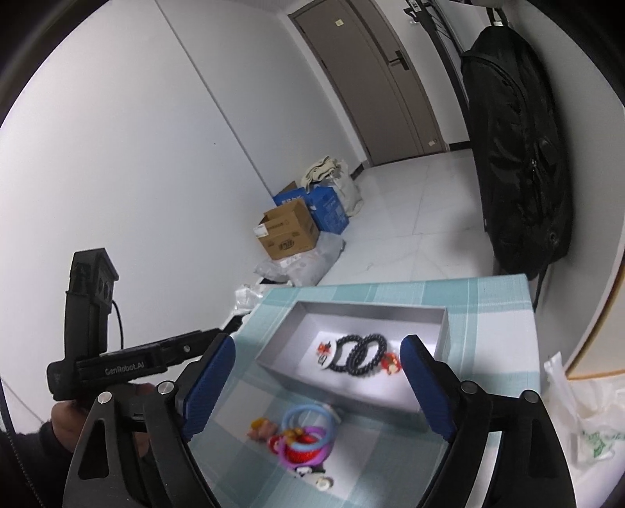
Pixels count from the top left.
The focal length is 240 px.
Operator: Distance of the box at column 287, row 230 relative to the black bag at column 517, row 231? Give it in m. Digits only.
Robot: 1.01
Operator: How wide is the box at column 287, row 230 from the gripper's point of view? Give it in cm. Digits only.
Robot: 29
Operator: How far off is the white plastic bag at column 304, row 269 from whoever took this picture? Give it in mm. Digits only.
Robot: 1140
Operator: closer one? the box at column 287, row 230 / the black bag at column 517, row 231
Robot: black bag
